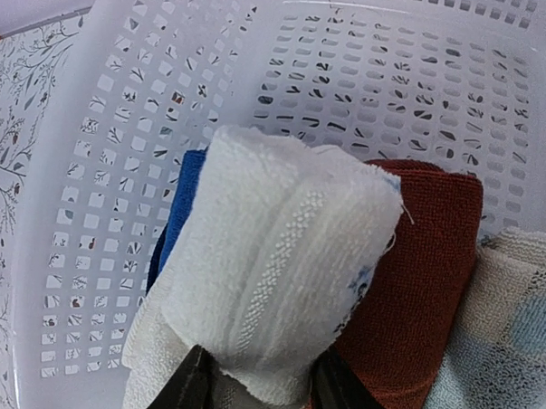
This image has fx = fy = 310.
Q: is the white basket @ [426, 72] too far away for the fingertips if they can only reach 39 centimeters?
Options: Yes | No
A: No
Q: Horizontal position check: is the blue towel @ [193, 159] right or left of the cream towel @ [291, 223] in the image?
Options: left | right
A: left
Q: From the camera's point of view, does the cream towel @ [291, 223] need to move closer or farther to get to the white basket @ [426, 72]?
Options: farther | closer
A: farther
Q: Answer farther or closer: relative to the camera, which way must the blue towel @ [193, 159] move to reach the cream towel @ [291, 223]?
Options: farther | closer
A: closer
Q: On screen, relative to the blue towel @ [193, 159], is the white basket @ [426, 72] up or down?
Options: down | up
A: up
